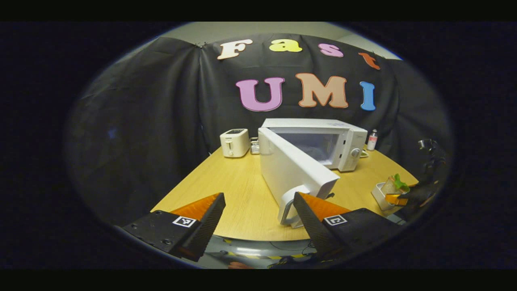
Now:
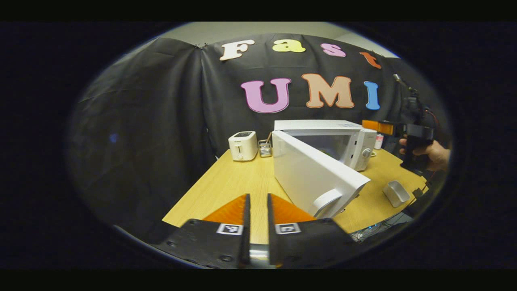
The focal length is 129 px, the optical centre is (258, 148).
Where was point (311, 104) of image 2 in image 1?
[303, 103]
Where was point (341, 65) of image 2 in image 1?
[337, 65]
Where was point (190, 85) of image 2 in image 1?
[187, 82]
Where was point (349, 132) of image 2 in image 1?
[337, 131]
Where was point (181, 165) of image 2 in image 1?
[174, 160]
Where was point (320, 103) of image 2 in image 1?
[313, 102]
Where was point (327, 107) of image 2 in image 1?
[320, 107]
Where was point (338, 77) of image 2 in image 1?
[333, 77]
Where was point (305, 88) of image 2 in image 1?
[299, 87]
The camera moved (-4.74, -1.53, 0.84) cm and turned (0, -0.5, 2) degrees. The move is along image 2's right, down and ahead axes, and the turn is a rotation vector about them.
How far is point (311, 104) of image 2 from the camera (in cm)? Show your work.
Same point in image 1: (303, 103)
Lens distortion: too large to triangulate
Depth ≈ 75.3 cm
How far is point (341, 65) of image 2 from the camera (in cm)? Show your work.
Same point in image 1: (337, 65)
Lens distortion: too large to triangulate
Depth ≈ 56.2 cm
